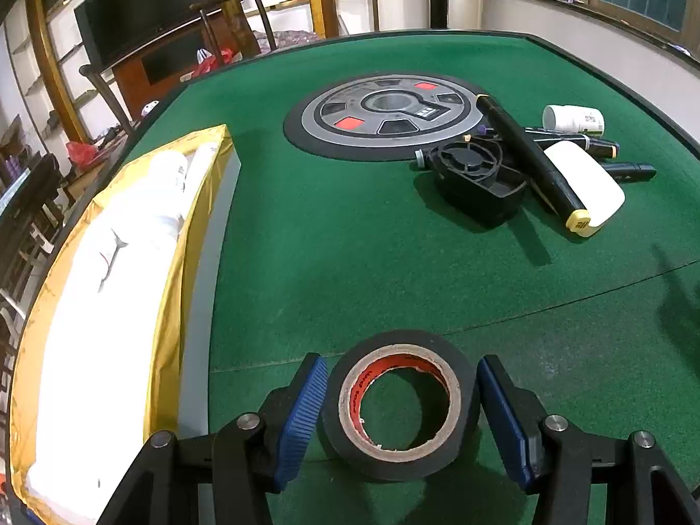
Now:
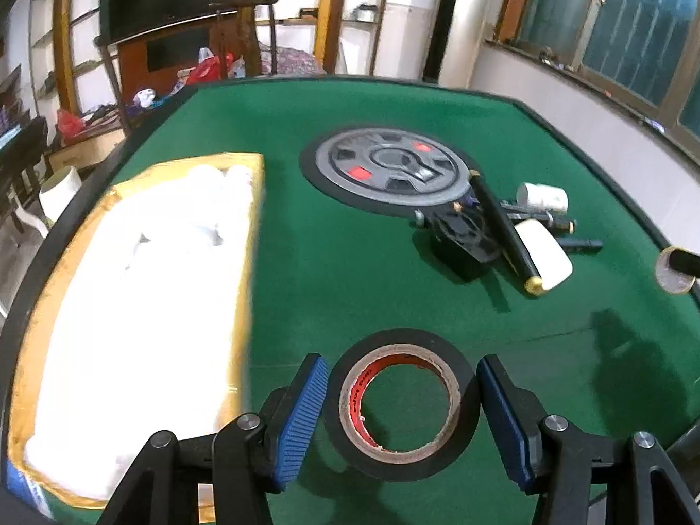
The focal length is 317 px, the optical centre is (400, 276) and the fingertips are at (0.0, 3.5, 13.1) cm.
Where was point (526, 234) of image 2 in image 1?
[559, 159]
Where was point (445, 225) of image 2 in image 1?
[449, 158]
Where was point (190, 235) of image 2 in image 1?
[159, 229]
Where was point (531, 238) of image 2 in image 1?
[567, 163]
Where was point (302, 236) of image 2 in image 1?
[283, 203]
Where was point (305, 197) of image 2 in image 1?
[288, 161]
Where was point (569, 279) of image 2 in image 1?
[622, 212]
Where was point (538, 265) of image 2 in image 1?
[581, 195]
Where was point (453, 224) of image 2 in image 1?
[461, 157]
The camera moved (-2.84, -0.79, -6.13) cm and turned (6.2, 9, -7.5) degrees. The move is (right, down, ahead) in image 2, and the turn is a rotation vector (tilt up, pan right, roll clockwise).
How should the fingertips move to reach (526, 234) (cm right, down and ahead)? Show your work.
Match in image 1: (559, 159)
Lens distortion: too large to triangulate
Depth ≈ 26.5 cm
Right of the camera ≈ 11.2 cm
Down from the camera ≈ -3.7 cm
From the fingertips = (right, down, depth) - fingertips = (11.2, -3.7, 26.5) - (0.0, 3.5, 13.1) = (11.2, -7.2, 13.4) cm
If I closed now, would that point be between the fingertips? no
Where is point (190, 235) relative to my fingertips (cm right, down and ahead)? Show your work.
Match in image 1: (159, 229)
Lens distortion: too large to triangulate
Depth ≈ 20.1 cm
Right of the camera ≈ -15.9 cm
Down from the camera ≈ -3.1 cm
From the fingertips = (right, down, depth) - fingertips = (-15.9, -3.1, 20.1) - (0.0, 3.5, 13.1) = (-15.9, -6.6, 7.0) cm
If I closed now, would that point be between the fingertips? no
